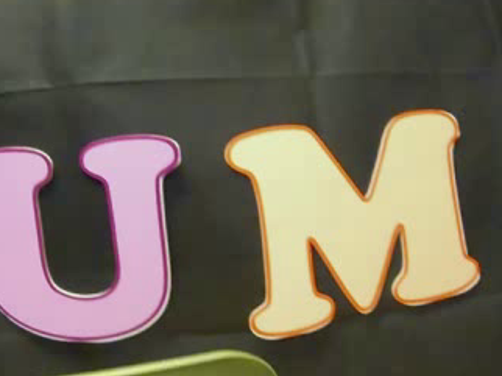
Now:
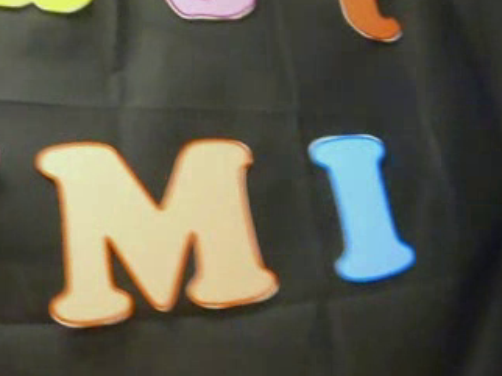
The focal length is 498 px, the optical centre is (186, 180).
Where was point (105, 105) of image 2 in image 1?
[293, 74]
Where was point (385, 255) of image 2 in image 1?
out of view
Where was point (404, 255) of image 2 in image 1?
out of view
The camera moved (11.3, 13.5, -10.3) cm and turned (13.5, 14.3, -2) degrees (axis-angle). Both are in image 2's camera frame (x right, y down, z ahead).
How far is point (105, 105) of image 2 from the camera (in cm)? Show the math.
In image 1: (293, 74)
Lens distortion: too large to triangulate
Depth by eye ≈ 75.2 cm
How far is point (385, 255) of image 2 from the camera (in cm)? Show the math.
In image 1: out of view, so can't triangulate
Depth by eye ≈ 82.2 cm
